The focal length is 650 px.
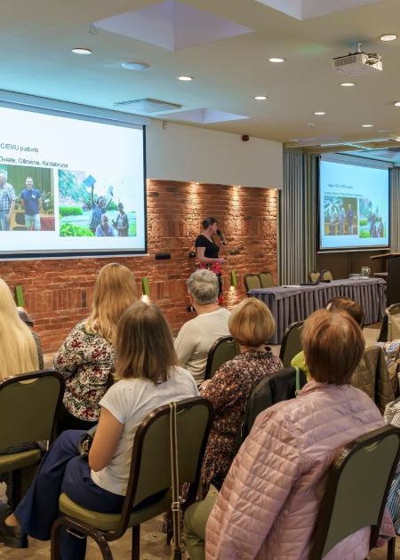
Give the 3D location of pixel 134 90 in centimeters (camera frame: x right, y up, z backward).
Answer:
(-73, 213, -732)

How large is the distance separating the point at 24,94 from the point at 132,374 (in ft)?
19.5

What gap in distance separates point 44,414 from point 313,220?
10.5 metres

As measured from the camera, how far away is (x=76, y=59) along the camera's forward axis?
5910 millimetres

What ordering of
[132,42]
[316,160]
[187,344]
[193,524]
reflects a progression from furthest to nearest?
[316,160] > [132,42] > [187,344] > [193,524]

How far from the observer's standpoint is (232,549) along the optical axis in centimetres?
180

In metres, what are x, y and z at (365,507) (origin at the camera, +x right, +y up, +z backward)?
(0.51, -0.70, -2.01)

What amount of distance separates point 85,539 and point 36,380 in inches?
27.0

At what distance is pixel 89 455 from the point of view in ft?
7.43

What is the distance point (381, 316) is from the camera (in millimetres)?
10766

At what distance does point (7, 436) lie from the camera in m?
2.82

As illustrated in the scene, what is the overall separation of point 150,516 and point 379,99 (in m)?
6.78

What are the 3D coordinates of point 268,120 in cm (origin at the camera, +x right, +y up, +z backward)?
(97, 228, -930)

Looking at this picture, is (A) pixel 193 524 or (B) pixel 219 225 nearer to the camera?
(A) pixel 193 524

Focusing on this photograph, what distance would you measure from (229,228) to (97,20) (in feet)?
20.4

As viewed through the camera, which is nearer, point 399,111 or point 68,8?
point 68,8

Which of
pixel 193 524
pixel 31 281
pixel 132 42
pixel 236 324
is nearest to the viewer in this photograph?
pixel 193 524

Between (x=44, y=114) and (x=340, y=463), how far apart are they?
681 cm

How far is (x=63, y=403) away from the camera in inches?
130

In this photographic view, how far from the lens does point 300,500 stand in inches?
70.9

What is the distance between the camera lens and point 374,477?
78.8 inches

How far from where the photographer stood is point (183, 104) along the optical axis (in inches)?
323

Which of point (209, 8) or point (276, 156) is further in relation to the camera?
point (276, 156)
